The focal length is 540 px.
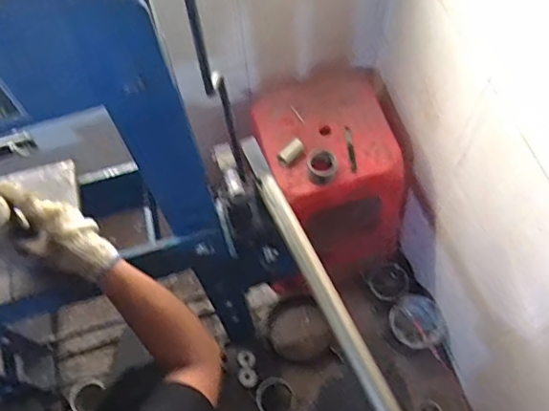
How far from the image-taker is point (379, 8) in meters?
1.103

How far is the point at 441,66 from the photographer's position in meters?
0.916

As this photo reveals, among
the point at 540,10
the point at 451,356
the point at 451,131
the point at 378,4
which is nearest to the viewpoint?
the point at 540,10

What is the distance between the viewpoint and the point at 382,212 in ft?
4.174

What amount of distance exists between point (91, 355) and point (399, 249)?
0.802 m

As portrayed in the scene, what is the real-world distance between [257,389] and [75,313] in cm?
49.4

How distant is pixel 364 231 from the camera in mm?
1323

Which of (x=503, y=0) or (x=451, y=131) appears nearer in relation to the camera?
(x=503, y=0)

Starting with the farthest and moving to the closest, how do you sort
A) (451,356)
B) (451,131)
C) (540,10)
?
(451,356)
(451,131)
(540,10)

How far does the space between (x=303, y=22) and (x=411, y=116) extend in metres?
0.291

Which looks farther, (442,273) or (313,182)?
(442,273)

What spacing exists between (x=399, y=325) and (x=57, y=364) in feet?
2.685

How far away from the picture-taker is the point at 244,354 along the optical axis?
1237mm

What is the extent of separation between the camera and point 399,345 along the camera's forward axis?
1.243m

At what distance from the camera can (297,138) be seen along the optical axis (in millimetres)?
1074

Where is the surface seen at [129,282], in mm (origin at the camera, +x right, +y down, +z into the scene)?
(-195, 103, 720)

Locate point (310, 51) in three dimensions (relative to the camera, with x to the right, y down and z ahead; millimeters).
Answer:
(74, -319, 1106)

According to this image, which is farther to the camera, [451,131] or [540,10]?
[451,131]

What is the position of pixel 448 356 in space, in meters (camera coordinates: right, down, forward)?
(0.395, 0.345, 1.219)

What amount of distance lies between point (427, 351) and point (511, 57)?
725 millimetres

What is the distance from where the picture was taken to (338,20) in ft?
3.544

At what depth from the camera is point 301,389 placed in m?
1.216

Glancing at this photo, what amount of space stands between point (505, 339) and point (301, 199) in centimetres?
44.8
